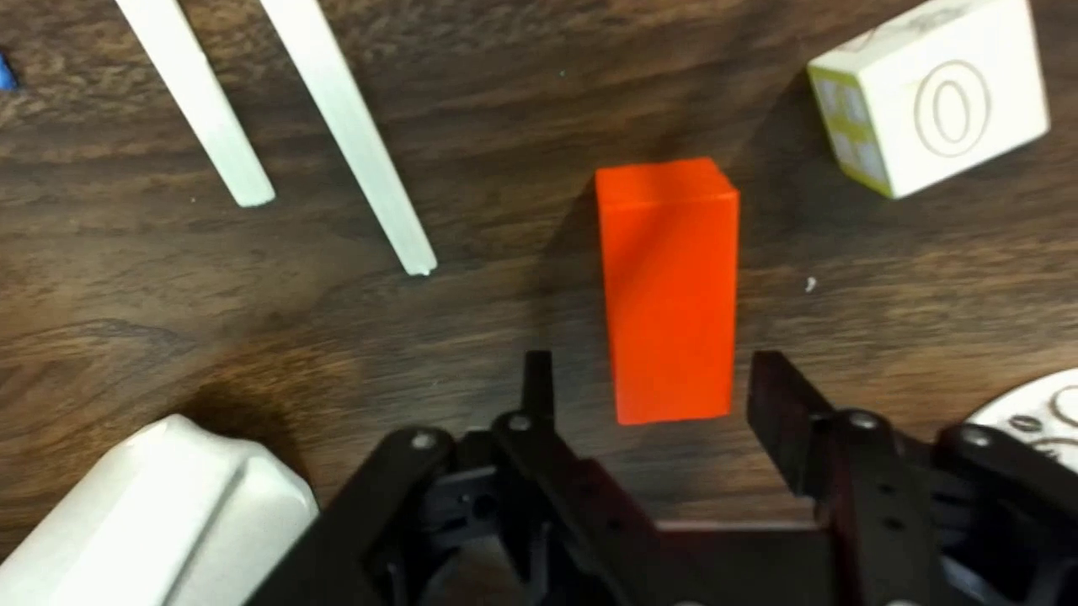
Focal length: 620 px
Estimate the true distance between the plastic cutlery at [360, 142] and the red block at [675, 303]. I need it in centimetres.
8.6 centimetres
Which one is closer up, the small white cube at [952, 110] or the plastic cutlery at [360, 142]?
The small white cube
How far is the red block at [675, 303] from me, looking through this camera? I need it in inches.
5.4 inches
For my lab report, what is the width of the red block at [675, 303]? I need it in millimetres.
29 millimetres
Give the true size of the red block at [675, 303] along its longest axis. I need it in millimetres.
63 millimetres
